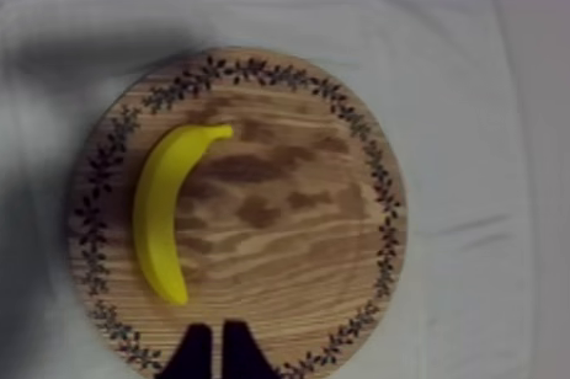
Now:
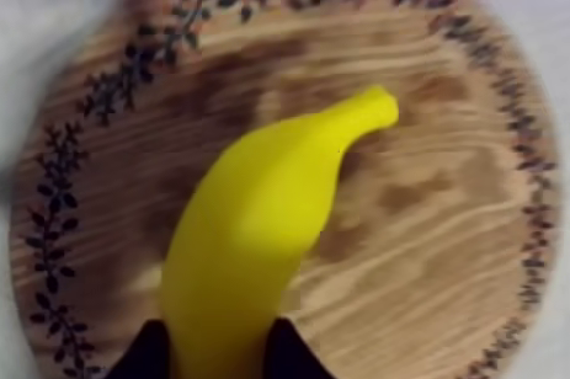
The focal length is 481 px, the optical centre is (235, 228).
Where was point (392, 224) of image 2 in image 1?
[293, 214]
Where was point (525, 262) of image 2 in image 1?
[379, 263]
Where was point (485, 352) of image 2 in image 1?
[350, 321]
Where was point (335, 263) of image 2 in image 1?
[258, 229]
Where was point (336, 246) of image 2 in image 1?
[260, 218]
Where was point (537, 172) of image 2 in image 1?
[389, 206]
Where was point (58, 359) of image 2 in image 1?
[82, 243]
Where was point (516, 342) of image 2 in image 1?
[373, 320]
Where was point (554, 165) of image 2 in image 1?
[400, 204]
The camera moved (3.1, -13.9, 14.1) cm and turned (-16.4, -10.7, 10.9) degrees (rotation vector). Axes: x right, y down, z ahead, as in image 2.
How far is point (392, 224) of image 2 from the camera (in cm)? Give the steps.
Same point in image 1: (293, 214)
Lens distortion: too large to triangulate
Depth by eye ≈ 23.1 cm
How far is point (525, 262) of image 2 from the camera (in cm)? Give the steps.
Same point in image 1: (379, 263)
Lens distortion: too large to triangulate
Depth by eye ≈ 24.5 cm
